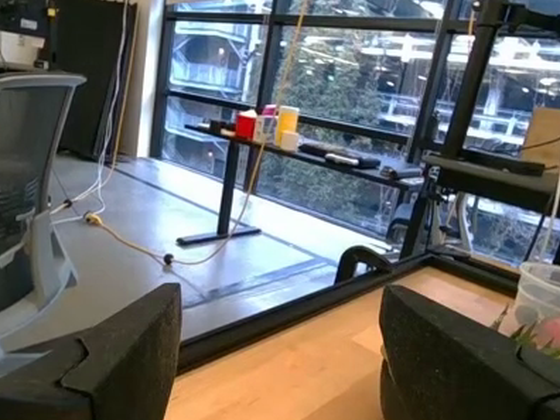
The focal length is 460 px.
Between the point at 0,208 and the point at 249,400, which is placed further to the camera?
the point at 0,208

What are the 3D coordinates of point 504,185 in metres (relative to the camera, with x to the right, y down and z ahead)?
(0.497, -0.052, 1.063)

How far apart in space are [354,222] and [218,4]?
2.177 metres

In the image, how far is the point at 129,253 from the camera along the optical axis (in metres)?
2.547

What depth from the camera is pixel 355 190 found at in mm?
3373

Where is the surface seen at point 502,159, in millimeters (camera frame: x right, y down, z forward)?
(531, -121, 1146)

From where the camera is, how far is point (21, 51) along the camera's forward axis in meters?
2.840

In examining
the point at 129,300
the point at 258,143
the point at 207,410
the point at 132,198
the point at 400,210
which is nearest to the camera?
the point at 207,410

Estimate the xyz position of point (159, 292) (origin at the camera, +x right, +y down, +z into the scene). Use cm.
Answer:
(-2.6, 1.8, 9.6)

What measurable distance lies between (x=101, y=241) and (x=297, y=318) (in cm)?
239.7

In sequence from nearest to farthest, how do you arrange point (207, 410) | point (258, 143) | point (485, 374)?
point (485, 374)
point (207, 410)
point (258, 143)

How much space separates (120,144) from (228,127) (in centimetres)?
196.0

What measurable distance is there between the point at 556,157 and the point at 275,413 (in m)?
1.097

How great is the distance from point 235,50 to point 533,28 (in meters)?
2.992

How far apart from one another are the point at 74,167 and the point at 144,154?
0.663 metres

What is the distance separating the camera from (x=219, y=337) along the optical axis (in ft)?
1.437

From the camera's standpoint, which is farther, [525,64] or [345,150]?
[525,64]

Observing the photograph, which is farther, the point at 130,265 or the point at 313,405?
the point at 130,265

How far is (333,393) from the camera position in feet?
1.343

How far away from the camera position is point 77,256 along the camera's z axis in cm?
237.8

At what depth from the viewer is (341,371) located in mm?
446

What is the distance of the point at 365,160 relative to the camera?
217.9 centimetres

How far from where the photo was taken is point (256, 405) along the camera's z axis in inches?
14.63
